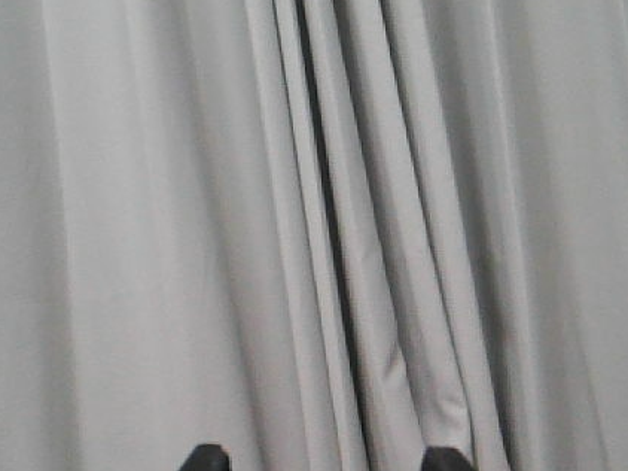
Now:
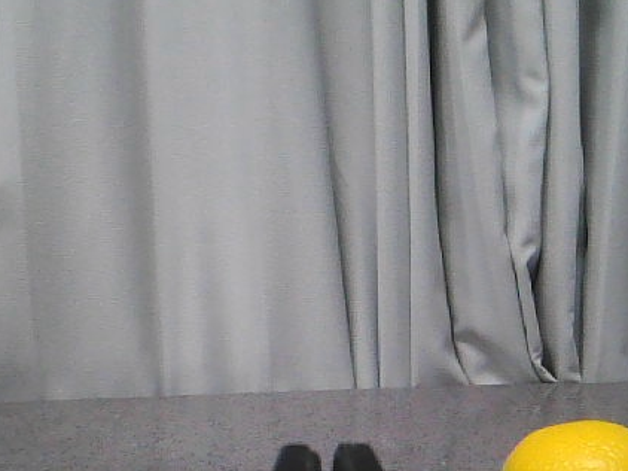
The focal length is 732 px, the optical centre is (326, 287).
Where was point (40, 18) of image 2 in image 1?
out of view
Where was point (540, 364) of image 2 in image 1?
out of view
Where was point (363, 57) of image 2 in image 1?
[292, 391]
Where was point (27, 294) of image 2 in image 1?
out of view
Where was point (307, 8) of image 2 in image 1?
[235, 354]
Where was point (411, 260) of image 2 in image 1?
out of view
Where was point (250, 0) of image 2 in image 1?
[180, 356]
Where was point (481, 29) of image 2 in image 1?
[399, 362]
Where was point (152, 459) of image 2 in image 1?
out of view
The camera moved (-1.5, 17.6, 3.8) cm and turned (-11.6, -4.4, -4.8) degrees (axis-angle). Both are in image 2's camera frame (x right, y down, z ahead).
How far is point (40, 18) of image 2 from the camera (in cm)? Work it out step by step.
In image 1: out of view, so can't triangulate
Estimated depth ≈ 66.7 cm
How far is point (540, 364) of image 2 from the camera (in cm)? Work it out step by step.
In image 1: out of view, so can't triangulate
Estimated depth ≈ 75.4 cm
